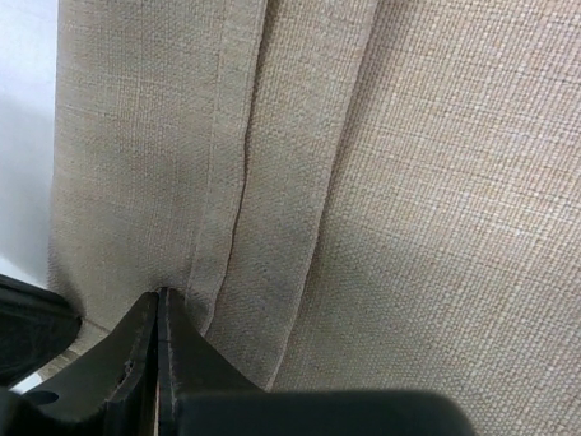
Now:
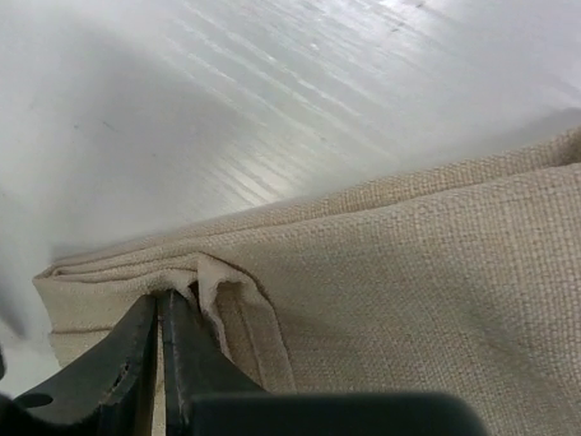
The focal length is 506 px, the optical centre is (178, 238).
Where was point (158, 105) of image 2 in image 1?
out of view
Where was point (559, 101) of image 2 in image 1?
out of view
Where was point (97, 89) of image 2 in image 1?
out of view
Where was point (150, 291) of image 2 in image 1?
moved
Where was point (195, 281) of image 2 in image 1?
moved
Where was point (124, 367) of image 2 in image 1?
on the gripper
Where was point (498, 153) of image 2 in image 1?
out of view
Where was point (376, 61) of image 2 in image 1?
out of view
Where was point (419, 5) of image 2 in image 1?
out of view
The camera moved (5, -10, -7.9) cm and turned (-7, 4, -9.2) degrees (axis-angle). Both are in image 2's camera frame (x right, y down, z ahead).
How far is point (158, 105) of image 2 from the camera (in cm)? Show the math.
Match in image 1: out of view, so can't triangulate
Depth ≈ 13.9 cm
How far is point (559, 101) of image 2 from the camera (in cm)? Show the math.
Match in image 1: out of view, so can't triangulate
Depth ≈ 9.4 cm
